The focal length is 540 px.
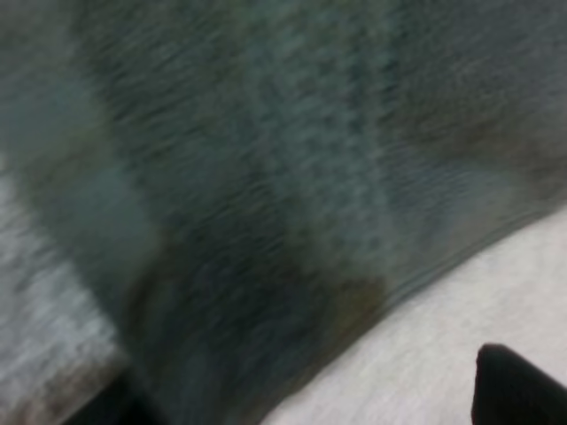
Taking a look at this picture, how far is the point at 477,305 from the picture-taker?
187mm

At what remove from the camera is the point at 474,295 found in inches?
7.25

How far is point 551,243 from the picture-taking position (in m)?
0.203

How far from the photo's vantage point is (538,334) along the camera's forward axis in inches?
8.62

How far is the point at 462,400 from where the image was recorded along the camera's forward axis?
0.199 metres

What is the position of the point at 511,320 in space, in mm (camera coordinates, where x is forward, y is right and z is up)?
(203, 81, -37)

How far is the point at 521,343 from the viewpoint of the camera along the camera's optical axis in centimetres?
21.3

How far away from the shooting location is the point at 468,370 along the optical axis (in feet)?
0.640

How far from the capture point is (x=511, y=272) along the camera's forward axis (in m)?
0.193

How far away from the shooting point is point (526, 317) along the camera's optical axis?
0.209 meters
